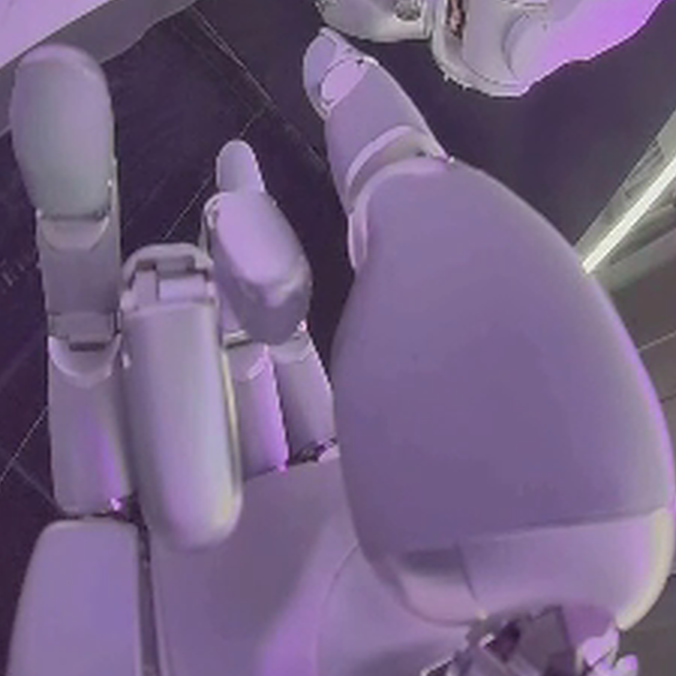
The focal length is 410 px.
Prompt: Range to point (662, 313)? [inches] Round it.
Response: 92

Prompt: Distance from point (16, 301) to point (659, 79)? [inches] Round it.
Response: 66

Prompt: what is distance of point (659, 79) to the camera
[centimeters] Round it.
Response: 89

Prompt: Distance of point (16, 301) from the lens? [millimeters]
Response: 584

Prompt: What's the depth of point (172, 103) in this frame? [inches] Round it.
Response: 29

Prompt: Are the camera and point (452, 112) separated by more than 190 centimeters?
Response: Nope

